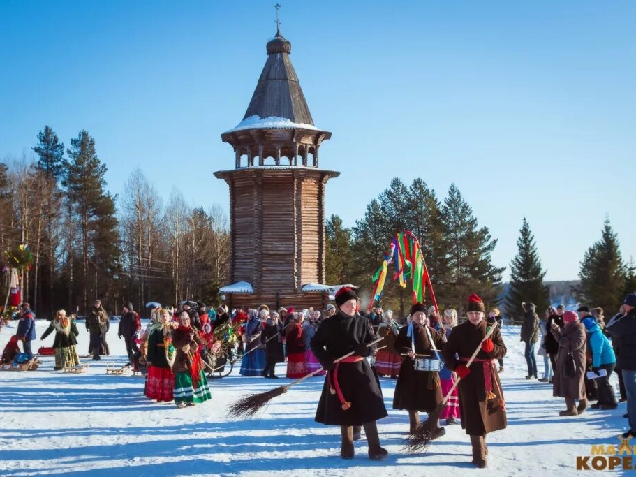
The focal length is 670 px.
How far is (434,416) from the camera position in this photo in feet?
26.1

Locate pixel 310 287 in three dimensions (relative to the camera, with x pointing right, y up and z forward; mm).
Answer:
(-369, -2348, 32406)

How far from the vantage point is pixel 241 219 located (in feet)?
109

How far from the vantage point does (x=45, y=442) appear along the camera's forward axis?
8.99 m

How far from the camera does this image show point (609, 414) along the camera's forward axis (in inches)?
424

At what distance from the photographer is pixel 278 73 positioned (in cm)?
3468

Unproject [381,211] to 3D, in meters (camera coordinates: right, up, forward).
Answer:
(5.29, 2.21, 56.20)

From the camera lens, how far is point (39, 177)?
5119 centimetres

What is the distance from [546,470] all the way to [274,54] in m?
31.0

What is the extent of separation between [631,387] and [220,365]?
1081cm

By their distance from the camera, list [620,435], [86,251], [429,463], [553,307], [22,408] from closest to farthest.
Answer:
[429,463]
[620,435]
[22,408]
[553,307]
[86,251]

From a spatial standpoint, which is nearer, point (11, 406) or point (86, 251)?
point (11, 406)

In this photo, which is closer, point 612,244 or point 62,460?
point 62,460

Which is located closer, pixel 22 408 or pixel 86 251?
pixel 22 408

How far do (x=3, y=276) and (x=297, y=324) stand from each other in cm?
3825

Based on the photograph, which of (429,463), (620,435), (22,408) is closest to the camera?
(429,463)

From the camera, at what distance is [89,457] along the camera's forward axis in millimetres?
8027

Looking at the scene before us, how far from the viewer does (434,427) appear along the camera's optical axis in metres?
8.15

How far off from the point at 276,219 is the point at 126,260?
30.3m

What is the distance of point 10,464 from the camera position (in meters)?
7.78

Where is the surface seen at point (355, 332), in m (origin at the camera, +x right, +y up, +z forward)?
(0.44, -1.09, 7.82)

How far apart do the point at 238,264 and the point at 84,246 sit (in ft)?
79.4

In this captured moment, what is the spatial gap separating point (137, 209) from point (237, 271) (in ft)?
78.5
